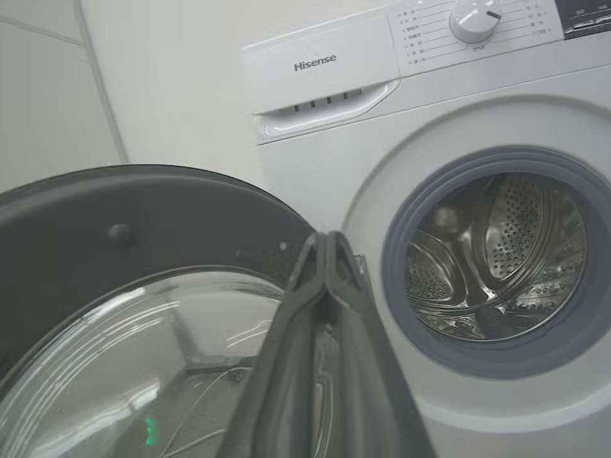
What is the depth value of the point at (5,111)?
Approximately 82.5 cm

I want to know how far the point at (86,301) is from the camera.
Approximately 22.0 cm

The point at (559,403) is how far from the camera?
Approximately 42.6 cm

